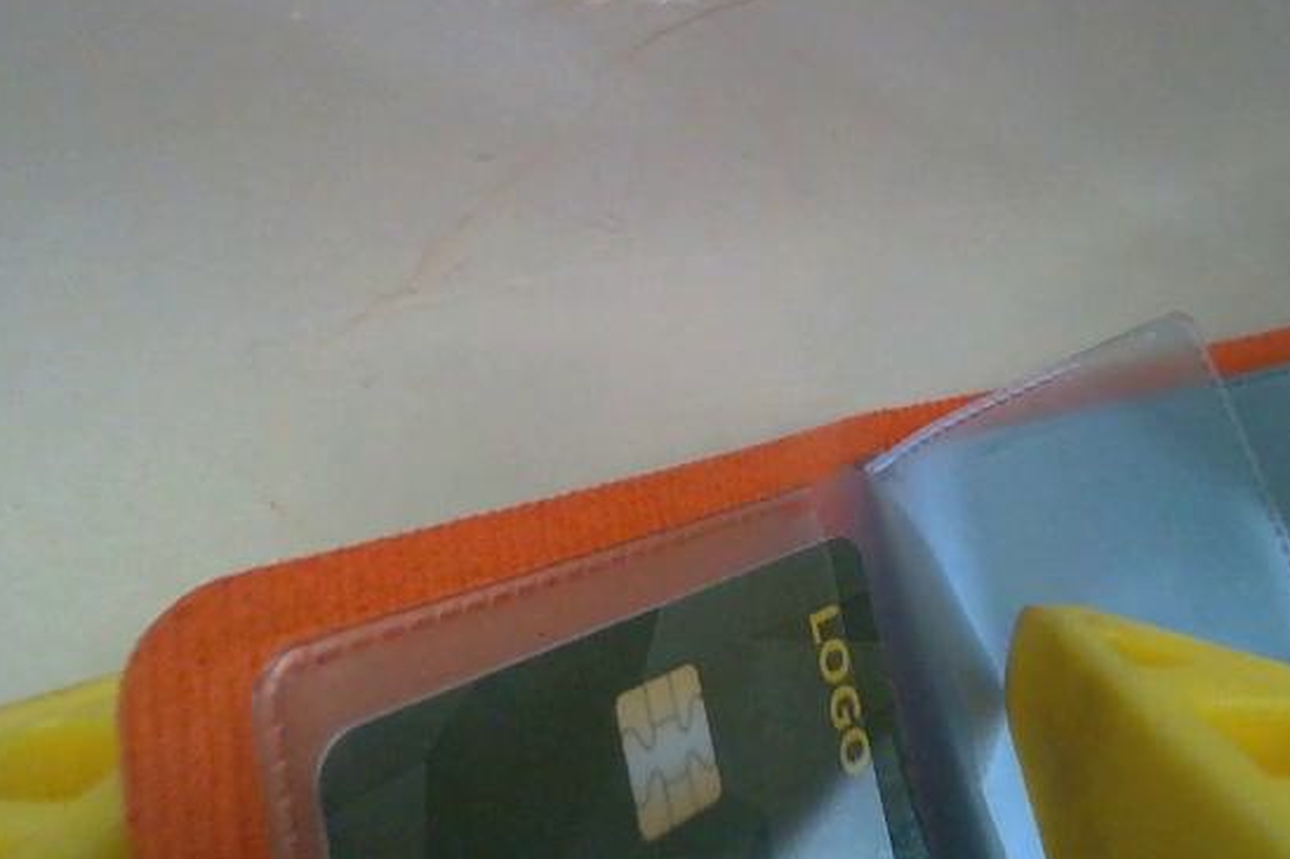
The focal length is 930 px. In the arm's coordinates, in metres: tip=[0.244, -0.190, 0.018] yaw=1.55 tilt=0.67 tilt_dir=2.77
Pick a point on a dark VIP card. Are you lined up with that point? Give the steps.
Dark VIP card: at (709, 737)
Going straight down, the gripper lands at: (682, 656)
Gap right in the image ≈ -0.003 m
Gap up in the image ≈ -0.003 m
Image right, in the arm's axes = (cos(yaw), sin(yaw)) = (cos(1.55), sin(1.55)) = (0.021, 1.000)
Image up, in the arm's axes = (-sin(yaw), cos(yaw)) = (-1.000, 0.021)
Move = gap right · image right + gap up · image up = -0.003 · (0.021, 1.000) + (-0.003) · (-1.000, 0.021) = (0.003, -0.003) m
Target = tip + move = (0.244, -0.190) + (0.003, -0.003) = (0.247, -0.193) m
Distance to move = √(0.003² + (-0.003)²) = 0.004 m
Lined up (within 0.02 m)? 0.004 < 0.02, so yes
